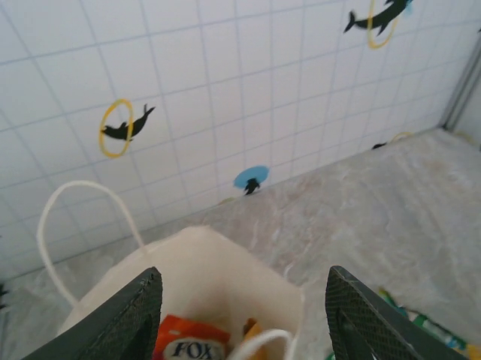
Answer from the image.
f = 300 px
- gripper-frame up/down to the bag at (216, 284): down 20.9cm
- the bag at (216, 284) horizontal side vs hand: left
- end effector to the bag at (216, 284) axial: 19.5cm
